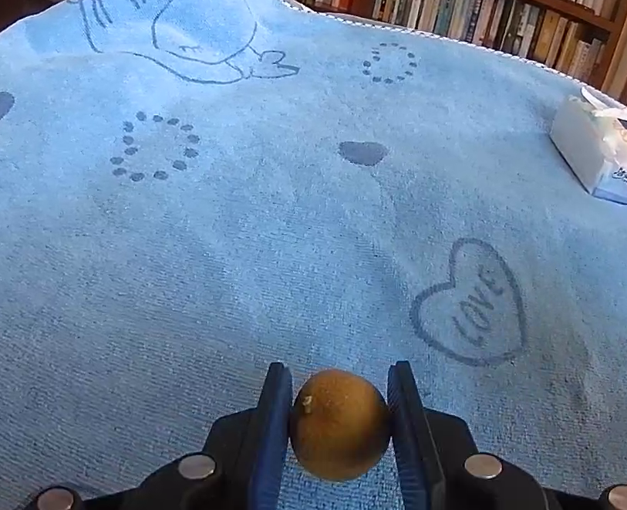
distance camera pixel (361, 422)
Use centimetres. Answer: 10.7 cm.
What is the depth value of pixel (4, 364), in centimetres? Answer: 14.2 cm.
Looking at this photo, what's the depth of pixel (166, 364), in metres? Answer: 0.162 m.
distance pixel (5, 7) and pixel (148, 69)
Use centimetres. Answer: 485.3 cm.
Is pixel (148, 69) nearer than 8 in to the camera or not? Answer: No.
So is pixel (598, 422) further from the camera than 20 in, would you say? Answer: No.
